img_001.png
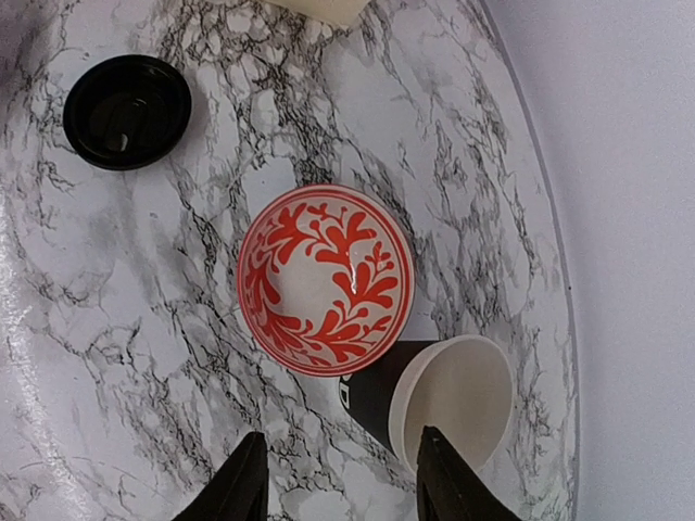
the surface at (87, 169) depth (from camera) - 8.4in
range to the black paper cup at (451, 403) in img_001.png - 8.4in
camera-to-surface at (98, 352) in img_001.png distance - 8.2in
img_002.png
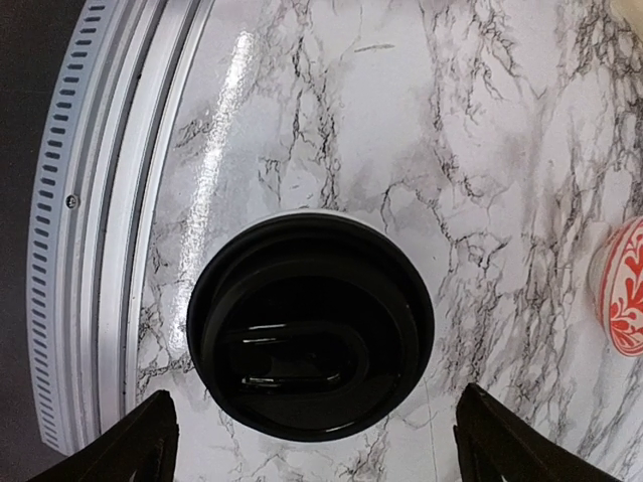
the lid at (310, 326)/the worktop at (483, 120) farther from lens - the worktop
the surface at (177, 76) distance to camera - 8.4in
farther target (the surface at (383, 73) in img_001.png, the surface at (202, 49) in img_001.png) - the surface at (383, 73) in img_001.png
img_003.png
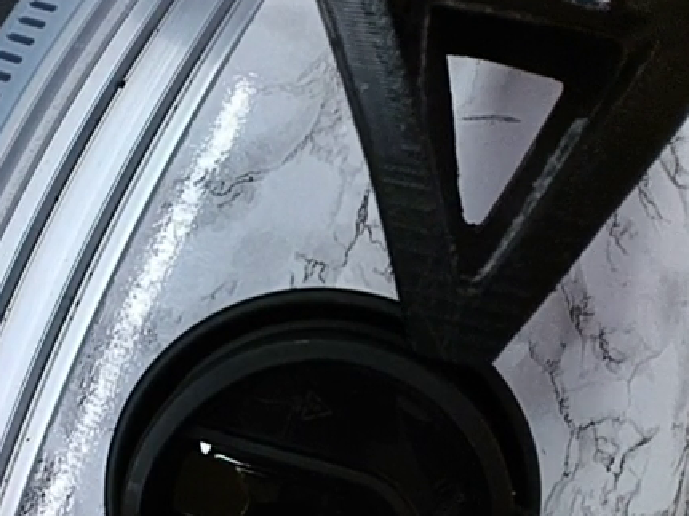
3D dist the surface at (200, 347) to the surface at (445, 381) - 1.7in
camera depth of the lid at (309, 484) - 3.6in
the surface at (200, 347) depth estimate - 3.8in
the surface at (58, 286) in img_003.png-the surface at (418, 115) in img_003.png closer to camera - the surface at (418, 115) in img_003.png
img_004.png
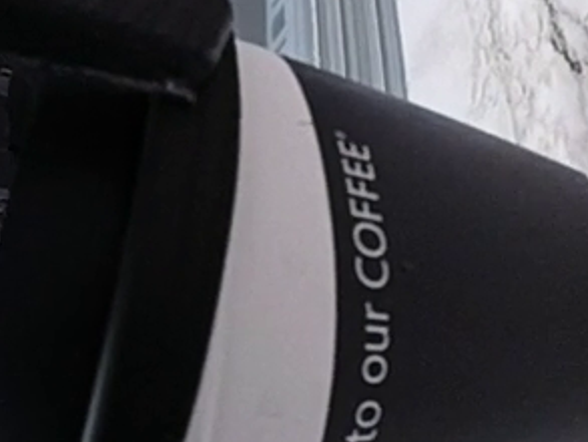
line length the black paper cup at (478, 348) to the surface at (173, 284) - 1.5in
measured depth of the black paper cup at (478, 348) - 3.1in
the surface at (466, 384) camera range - 3.1in
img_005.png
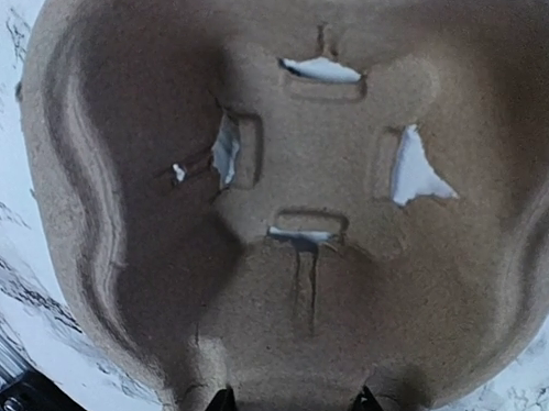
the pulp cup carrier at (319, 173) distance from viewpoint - 3.7in
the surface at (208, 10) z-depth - 2.5in
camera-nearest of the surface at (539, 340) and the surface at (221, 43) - the surface at (221, 43)
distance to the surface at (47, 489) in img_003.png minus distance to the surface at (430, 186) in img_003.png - 4.5in
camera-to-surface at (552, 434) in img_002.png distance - 10.2in
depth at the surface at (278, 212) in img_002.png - 8.9in
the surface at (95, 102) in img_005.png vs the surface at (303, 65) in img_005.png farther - the surface at (303, 65) in img_005.png
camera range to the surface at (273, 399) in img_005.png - 3.0in
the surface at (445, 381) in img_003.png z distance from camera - 3.6in
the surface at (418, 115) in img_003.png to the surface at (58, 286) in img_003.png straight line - 7.6in
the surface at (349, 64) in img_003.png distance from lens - 2.9in
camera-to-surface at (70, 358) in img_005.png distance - 5.7in
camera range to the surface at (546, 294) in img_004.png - 3.4in
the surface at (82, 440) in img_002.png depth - 9.9in
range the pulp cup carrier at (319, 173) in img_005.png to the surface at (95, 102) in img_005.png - 2.2in
